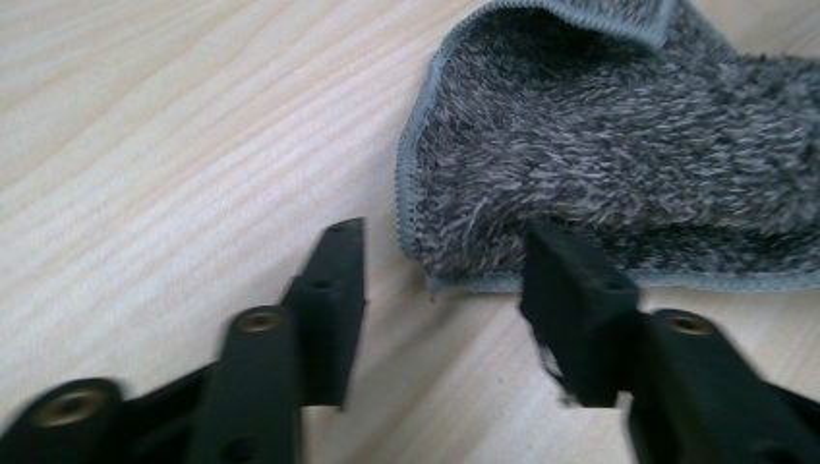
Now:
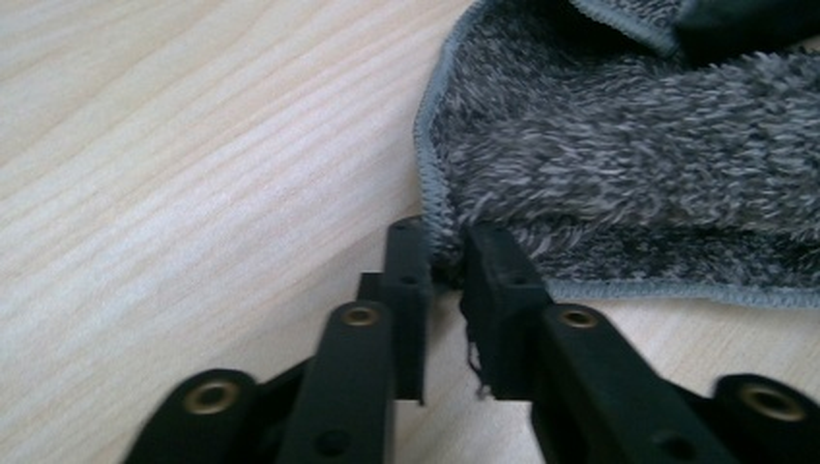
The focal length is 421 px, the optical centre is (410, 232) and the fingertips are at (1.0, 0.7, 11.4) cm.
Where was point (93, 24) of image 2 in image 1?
[102, 46]
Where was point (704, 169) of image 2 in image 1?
[678, 170]
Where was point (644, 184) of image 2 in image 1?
[625, 186]
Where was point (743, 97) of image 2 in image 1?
[708, 105]
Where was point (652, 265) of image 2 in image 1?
[630, 259]
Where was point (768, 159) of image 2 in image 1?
[733, 160]
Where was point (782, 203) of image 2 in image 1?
[749, 200]
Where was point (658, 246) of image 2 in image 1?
[636, 241]
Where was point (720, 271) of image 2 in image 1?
[695, 260]
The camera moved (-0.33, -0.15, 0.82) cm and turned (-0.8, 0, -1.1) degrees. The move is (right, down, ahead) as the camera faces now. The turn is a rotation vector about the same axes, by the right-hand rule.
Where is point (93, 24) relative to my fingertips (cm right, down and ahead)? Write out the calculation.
In image 1: (102, 46)
Lens distortion: small, but the point shifts too little to triangulate reliably
Estimated depth ≈ 13.4 cm
Right of the camera = (x − centre x) × depth / focal length = (93 − 410) × 13.4 / 421 = -10.1 cm
Down from the camera = (y − centre y) × depth / focal length = (24 − 232) × 13.4 / 421 = -6.6 cm
From the fingertips = (right, down, depth) − fingertips = (-10.1, -6.6, 13.4) − (1.0, 0.7, 11.4) = (-11.1, -7.3, 2.0) cm
Would closing now pinch that exact spot? no
